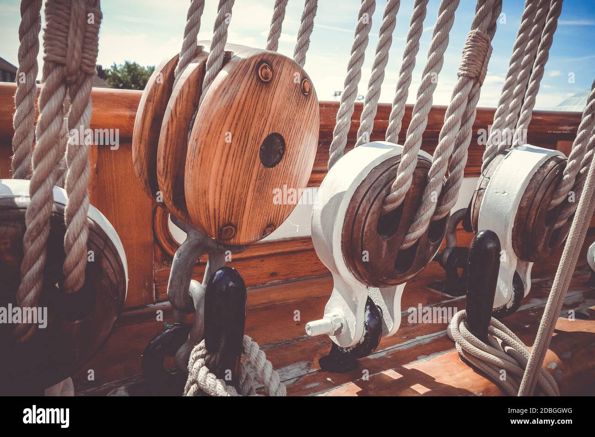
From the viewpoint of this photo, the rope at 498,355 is 79.5 centimetres away.
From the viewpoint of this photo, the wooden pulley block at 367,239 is 68.7 centimetres away.
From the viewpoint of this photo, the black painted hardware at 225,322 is 60.6 centimetres away.
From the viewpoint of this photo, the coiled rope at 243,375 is 63.9 centimetres away.
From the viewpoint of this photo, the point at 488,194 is 88.2 centimetres away.
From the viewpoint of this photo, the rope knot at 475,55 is 70.7 centimetres away.
